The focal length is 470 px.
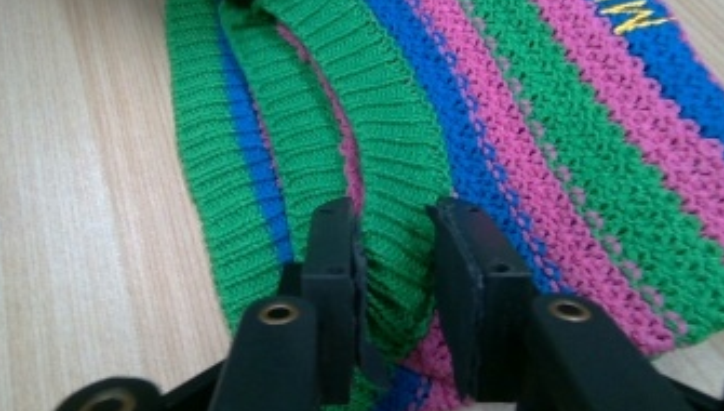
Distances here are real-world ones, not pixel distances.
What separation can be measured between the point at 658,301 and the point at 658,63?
0.054 metres

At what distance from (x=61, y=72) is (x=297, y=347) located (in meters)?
0.129

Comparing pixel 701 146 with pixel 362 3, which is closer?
pixel 701 146

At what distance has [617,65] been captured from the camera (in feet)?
0.355

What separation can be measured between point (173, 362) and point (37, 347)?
0.032 metres

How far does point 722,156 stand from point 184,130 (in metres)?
0.124

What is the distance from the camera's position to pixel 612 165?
101 mm

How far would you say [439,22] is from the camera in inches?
4.93

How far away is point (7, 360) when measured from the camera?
0.347 ft

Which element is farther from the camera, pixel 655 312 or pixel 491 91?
pixel 491 91

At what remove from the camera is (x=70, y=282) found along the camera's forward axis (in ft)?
0.374

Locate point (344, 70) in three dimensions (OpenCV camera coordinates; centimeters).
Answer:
(-0.4, -3.3, 11.6)

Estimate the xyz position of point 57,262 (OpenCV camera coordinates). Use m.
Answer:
(-0.077, 0.014, 0.116)

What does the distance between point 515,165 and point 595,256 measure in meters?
0.025

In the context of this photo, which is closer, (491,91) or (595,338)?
(595,338)

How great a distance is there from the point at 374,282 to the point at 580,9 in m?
0.085

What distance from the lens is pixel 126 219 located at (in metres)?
0.121

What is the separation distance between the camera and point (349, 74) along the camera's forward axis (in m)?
0.115

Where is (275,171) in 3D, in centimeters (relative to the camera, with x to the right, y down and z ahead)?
(-2.0, -0.8, 10.9)

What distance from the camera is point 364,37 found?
0.120 m

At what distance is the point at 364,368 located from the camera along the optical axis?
8.8 cm

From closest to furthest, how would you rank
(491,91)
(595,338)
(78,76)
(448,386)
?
(595,338) → (448,386) → (491,91) → (78,76)

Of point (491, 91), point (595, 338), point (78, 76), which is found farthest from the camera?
point (78, 76)
